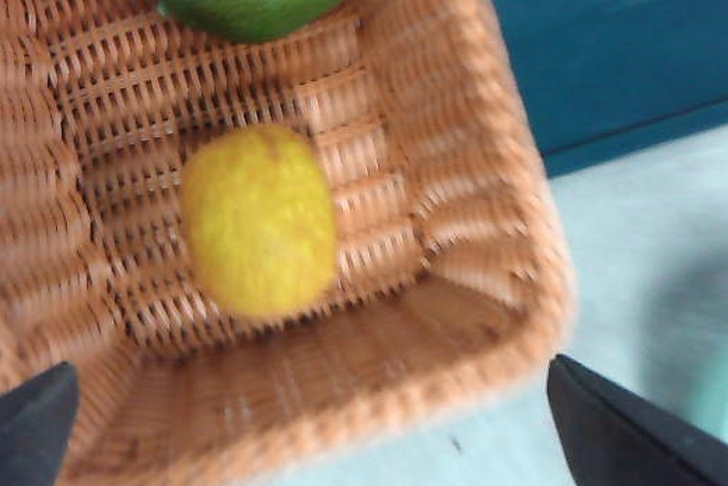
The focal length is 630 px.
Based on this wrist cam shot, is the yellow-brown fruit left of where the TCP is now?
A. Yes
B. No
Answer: A.
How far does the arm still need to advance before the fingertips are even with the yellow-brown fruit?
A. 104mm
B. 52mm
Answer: A.
